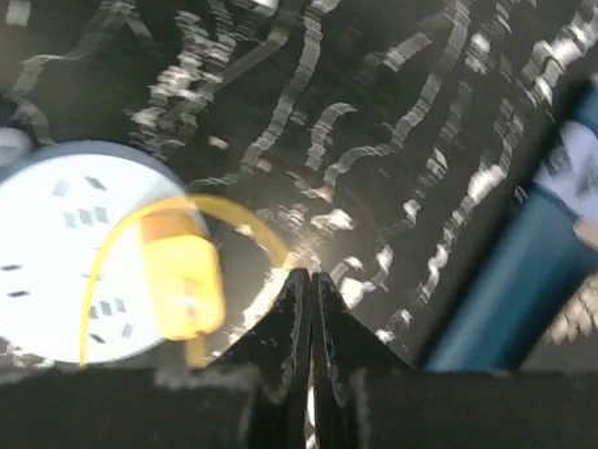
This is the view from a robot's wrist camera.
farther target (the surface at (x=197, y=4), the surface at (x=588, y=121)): surface at (x=588, y=121)
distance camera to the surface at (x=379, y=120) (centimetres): 28.8
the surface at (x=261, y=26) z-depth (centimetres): 25.3
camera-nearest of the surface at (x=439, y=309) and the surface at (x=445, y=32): surface at (x=445, y=32)
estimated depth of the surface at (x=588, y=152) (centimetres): 32.4
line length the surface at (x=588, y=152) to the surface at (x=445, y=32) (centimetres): 12.8
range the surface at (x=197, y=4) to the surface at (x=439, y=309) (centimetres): 23.6
